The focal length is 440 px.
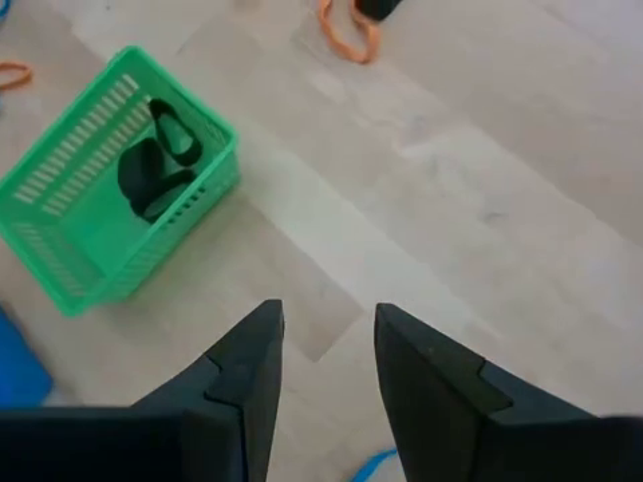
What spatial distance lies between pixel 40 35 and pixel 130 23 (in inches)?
3.48

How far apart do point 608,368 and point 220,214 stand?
260 mm

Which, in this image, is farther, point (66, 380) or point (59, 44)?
point (59, 44)

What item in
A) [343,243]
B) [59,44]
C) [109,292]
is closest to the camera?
[109,292]

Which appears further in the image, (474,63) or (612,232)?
(474,63)

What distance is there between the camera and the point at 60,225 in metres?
0.317

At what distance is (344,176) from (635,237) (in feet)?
0.590

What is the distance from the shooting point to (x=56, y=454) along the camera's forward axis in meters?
0.033

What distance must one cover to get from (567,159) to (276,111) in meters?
0.197

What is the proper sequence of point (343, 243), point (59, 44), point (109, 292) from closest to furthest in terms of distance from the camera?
1. point (109, 292)
2. point (343, 243)
3. point (59, 44)

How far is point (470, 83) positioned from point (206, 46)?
0.664 ft

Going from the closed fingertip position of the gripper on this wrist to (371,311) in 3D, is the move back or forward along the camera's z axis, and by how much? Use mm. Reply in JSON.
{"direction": "forward", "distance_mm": 173}

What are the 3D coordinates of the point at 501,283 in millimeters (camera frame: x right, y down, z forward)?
(111, 26, 276)

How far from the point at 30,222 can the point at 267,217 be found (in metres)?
0.170

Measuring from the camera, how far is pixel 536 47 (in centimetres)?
30.3

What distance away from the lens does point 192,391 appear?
60mm

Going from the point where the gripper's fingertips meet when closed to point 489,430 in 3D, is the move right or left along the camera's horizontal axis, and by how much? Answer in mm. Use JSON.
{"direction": "right", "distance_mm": 19}

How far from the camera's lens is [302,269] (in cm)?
29.4

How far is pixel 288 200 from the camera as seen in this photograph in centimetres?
30.5

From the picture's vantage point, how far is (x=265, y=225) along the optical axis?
30.3 cm

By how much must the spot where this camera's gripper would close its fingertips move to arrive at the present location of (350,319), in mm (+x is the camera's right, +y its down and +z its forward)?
(16, 32, 174)

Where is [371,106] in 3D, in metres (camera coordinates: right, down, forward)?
(0.035, -0.095, 0.311)

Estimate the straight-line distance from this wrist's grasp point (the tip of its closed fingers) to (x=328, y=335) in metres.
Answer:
0.178

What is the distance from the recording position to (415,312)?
0.279 metres

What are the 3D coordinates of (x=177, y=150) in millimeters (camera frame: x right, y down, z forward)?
(-108, -68, 317)

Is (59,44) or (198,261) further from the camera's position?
(59,44)

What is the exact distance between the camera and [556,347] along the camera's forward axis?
26.4cm
